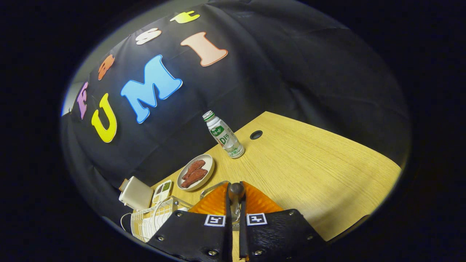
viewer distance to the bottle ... 34.4 centimetres
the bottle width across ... 5.7 centimetres
